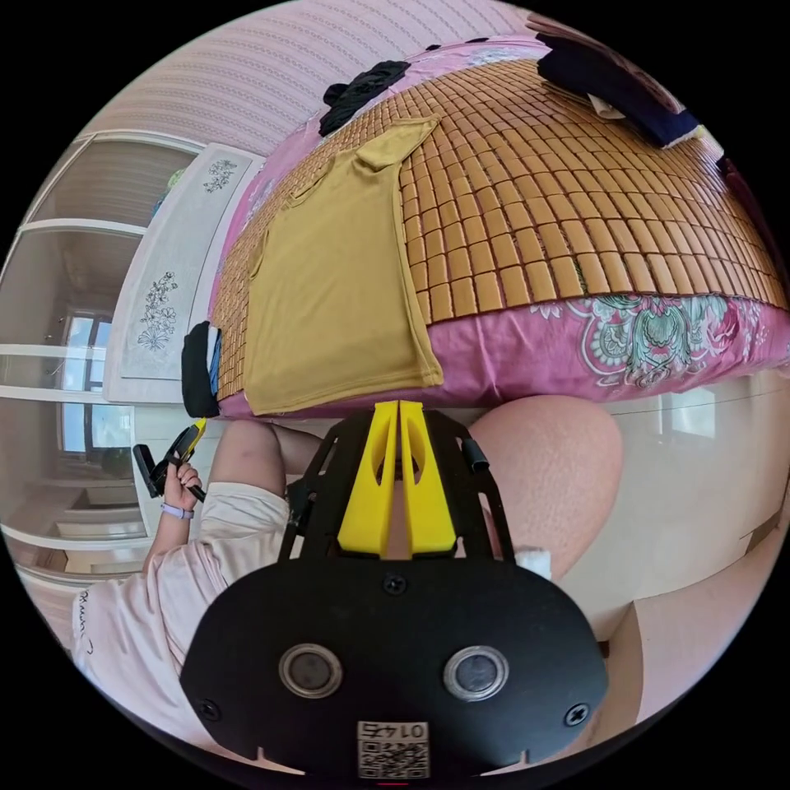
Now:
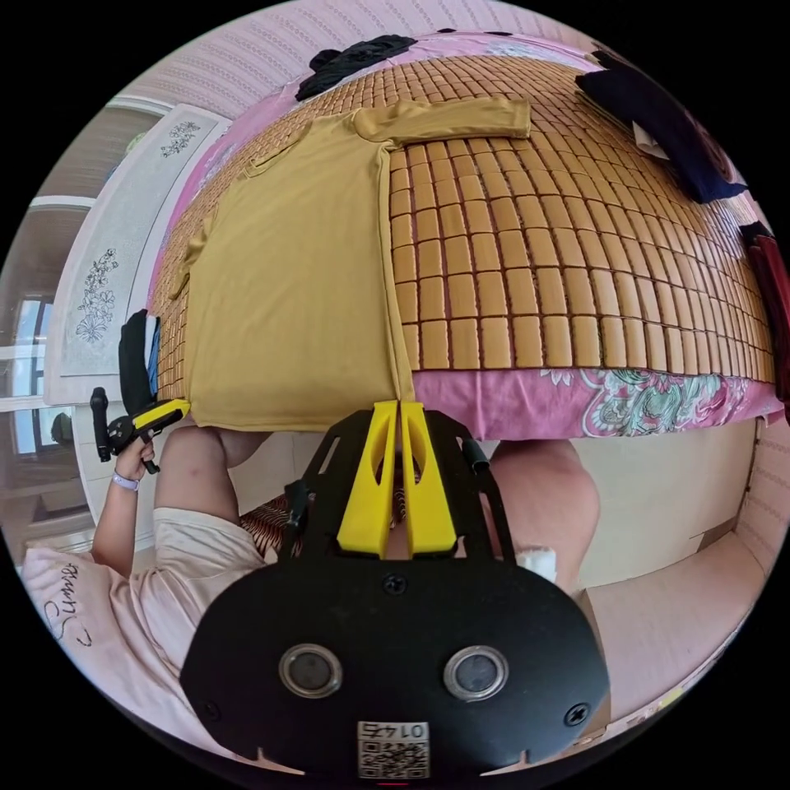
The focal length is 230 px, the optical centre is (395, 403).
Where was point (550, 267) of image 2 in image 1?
[525, 229]
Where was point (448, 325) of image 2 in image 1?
[449, 286]
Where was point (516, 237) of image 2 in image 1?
[497, 213]
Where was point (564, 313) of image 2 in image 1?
[542, 259]
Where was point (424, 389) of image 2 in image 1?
[436, 339]
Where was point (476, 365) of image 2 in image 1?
[474, 311]
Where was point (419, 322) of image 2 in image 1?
[428, 289]
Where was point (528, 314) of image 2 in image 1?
[511, 266]
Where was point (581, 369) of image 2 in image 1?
[567, 301]
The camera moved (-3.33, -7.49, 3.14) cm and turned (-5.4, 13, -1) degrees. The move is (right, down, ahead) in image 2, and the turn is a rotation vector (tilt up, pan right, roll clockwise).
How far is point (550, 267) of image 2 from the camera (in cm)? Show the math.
In image 1: (525, 229)
Lens distortion: too large to triangulate
Estimated depth: about 14.4 cm
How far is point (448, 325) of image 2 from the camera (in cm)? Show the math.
In image 1: (449, 286)
Lens distortion: too large to triangulate
Estimated depth: about 17.9 cm
